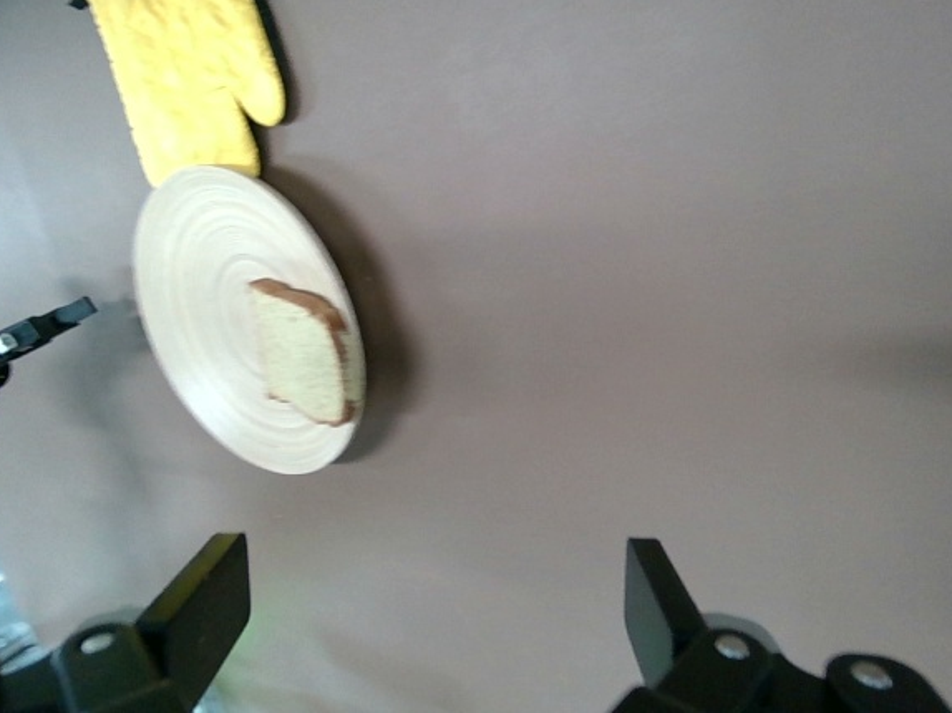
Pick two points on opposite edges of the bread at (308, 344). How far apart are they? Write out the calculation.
Physical size ≈ 11.6 cm
Edge pixels: (301, 290), (319, 423)
Apparent size = √((319 − 301)² + (423 − 290)²) = 134 px
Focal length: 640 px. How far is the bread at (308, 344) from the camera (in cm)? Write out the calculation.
Depth = focal length × physical size ÷ apparent size = 640 × 11.6 ÷ 134 = 55.4 cm
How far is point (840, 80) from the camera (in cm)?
32.4
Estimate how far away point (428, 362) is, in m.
0.534
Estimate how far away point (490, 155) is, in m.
0.443
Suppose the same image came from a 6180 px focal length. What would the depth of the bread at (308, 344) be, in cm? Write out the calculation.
Depth = focal length × physical size ÷ apparent size = 6180 × 11.6 ÷ 134 = 535.0 cm
